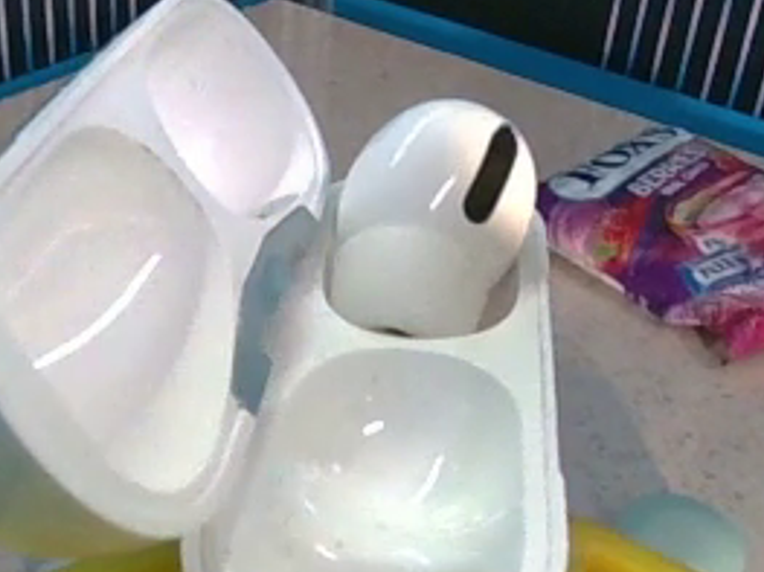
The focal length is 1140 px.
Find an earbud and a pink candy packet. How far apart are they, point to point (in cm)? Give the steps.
Earbud: at (434, 210), depth ≈ 8.7 cm
Pink candy packet: at (724, 251), depth ≈ 50.4 cm
Gap across the image ≈ 16.0 cm
Depth gap = 50.4 − 8.7 = 41.7 cm
Distance = √(gap across the image² + depth gap²) = √(16.0² + 41.7²) = 44.7 cm
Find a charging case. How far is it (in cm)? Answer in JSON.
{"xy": [117, 361], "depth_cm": 6.1}
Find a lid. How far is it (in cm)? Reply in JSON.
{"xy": [79, 312], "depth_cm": 6.1}
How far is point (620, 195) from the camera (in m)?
0.536
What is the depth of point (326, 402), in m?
0.074
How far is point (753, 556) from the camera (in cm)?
38.9
